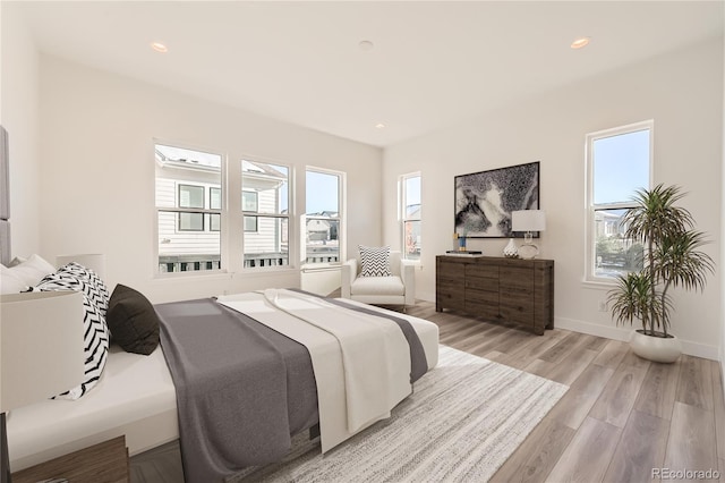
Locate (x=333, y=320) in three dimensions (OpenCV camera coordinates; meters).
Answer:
(-0.19, 0.51, 1.91)

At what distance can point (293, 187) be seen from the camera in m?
4.54

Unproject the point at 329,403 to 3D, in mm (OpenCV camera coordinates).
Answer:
(-169, 814, 1475)

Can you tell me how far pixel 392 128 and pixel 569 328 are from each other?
3587mm

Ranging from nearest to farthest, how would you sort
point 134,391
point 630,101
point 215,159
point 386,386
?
point 134,391 → point 386,386 → point 630,101 → point 215,159

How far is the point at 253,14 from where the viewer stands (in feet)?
7.34

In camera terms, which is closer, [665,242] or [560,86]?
[665,242]

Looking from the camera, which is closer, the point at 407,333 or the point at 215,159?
the point at 407,333

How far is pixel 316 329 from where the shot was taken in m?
1.75

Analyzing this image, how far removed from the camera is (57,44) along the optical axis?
2.64 m

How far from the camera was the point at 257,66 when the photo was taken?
115 inches

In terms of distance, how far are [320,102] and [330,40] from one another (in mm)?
1194

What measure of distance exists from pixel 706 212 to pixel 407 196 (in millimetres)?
3584

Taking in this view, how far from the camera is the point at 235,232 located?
13.0 ft

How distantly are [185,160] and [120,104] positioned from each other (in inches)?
31.2

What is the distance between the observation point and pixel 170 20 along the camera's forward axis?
90.7 inches

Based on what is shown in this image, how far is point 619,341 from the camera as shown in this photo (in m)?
2.99

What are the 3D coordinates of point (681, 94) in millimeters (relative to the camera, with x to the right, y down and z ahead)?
(2935, -1350, 2691)

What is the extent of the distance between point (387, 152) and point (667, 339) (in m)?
4.49

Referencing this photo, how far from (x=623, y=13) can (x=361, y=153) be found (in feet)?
12.1

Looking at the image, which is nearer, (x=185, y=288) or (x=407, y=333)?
(x=407, y=333)

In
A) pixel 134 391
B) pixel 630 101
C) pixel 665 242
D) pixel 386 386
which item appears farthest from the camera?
pixel 630 101

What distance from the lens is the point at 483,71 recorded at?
300cm
